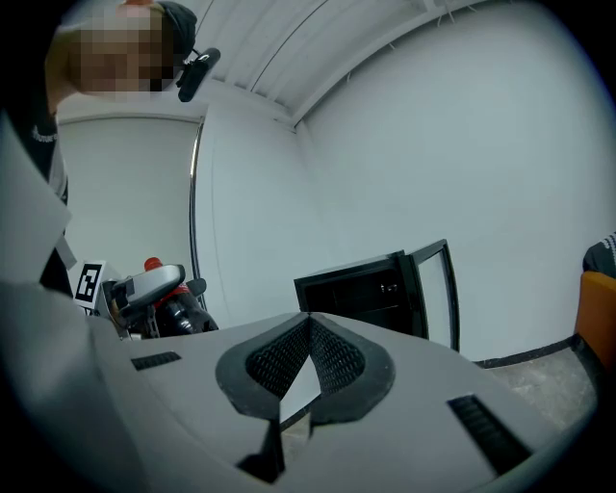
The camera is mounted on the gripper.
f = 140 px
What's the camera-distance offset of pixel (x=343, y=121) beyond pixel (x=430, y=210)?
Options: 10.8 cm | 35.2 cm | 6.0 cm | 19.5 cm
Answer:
35.2 cm
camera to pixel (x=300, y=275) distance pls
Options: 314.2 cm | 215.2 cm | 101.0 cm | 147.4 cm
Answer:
101.0 cm
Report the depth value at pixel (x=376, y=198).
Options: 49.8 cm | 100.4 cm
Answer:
100.4 cm
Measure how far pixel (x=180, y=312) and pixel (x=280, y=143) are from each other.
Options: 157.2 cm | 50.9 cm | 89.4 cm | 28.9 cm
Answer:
157.2 cm
